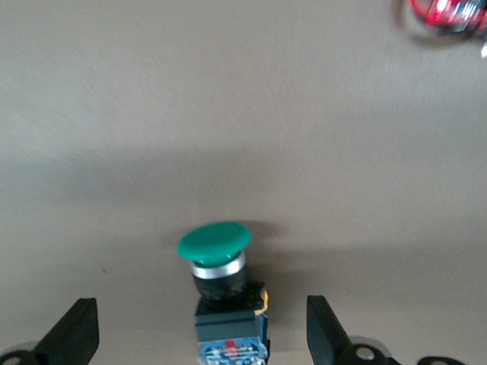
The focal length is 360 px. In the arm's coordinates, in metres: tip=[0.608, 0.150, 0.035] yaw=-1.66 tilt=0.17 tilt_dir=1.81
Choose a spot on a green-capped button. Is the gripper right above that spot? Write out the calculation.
Green-capped button: at (212, 245)
Going straight down, the gripper lands at: (212, 287)
Gap right in the picture ≈ 0.000 m
Gap up in the picture ≈ 0.022 m
Picture right, in the arm's axes = (cos(yaw), sin(yaw)) = (cos(-1.66), sin(-1.66)) = (-0.089, -0.996)
Picture up, in the arm's axes = (-sin(yaw), cos(yaw)) = (0.996, -0.089)
Move = gap right × picture right + gap up × picture up = 0.000 × (-0.089, -0.996) + 0.022 × (0.996, -0.089) = (0.022, -0.002) m
Goal = tip + move = (0.608, 0.150) + (0.022, -0.002) = (0.630, 0.148) m
Length of the move = √(0.022² + (-0.002)²) = 0.022 m
Lined up (within 0.02 m)? 0.022 ≥ 0.02, so no
